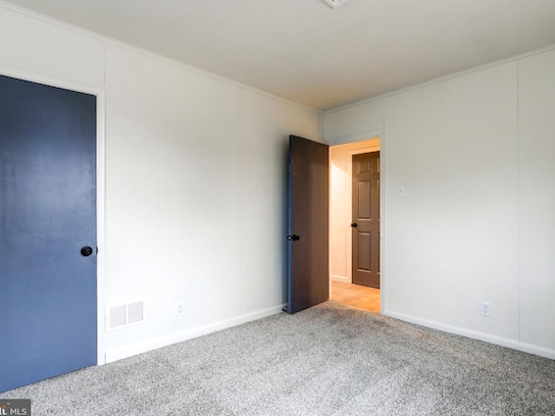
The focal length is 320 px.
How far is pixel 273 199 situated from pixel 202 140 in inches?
43.6

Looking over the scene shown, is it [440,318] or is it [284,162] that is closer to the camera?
[440,318]

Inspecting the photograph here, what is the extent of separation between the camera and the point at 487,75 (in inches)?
114

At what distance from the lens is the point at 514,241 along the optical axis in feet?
9.09

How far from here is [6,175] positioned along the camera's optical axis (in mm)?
2160

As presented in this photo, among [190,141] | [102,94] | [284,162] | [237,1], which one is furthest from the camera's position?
[284,162]

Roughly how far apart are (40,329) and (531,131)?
406cm

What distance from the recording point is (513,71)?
275 cm

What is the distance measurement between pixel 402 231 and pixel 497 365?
1.47m

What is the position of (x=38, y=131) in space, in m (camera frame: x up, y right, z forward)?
(0.53, -1.63, 2.26)

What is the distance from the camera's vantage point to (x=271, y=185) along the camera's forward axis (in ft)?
12.4

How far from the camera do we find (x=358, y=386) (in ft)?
7.17

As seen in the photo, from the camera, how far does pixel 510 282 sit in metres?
2.79

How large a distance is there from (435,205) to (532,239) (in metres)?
0.85

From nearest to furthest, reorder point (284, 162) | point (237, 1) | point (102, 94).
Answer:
point (237, 1), point (102, 94), point (284, 162)

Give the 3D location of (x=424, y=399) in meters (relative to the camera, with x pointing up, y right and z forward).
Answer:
(-1.21, 0.93, 2.03)

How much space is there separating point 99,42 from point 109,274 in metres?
1.79

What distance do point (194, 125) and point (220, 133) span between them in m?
0.29

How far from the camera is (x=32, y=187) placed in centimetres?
225

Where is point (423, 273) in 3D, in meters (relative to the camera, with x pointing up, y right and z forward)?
(-0.69, 1.54, 3.37)

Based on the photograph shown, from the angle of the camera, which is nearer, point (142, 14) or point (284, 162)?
point (142, 14)

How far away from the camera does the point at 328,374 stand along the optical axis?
235cm

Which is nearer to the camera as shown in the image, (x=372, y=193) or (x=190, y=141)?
(x=190, y=141)
